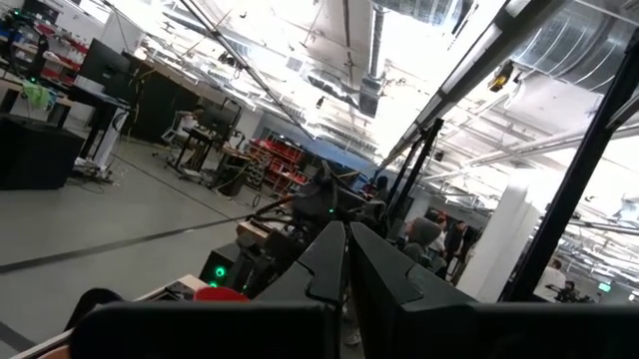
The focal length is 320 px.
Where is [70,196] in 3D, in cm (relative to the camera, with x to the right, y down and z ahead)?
(-254.8, 14.7, 324.8)

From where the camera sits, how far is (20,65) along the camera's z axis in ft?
10.251

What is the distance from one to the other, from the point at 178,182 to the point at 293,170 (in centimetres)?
208.8

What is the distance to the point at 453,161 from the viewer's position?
5.668 metres

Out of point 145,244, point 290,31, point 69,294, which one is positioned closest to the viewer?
point 69,294

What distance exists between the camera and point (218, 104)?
20.123 ft

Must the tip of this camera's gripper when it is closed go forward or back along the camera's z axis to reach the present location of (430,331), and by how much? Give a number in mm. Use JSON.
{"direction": "back", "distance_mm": 63}

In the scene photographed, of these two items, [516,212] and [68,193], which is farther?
[516,212]

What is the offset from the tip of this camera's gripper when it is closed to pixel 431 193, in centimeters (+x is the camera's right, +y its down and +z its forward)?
(197.6, 18.8, 571.5)

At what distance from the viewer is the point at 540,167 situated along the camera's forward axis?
15.493 feet

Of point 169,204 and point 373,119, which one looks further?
point 373,119

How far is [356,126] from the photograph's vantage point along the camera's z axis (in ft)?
19.341

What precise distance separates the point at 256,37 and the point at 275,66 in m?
0.576

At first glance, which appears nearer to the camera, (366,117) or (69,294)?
(69,294)

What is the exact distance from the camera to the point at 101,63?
365.0cm

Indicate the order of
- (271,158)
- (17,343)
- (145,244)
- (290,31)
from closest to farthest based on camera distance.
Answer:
(17,343), (145,244), (290,31), (271,158)

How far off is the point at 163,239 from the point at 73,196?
1004 mm

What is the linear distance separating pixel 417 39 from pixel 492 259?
320.7 centimetres

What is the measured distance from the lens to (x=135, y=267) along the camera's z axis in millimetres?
2597

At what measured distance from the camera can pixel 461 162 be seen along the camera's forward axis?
5.608 metres

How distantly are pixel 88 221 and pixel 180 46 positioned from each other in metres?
3.997

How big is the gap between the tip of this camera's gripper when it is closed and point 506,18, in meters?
1.984

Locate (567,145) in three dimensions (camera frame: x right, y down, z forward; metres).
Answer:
(2.947, -0.448, 3.835)

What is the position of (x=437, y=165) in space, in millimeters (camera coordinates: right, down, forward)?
(2078, -312, 5776)

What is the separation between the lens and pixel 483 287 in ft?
14.942

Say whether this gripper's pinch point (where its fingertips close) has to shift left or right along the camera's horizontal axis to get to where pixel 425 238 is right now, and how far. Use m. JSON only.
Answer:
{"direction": "right", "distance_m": 0.223}

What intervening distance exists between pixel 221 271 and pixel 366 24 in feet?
11.042
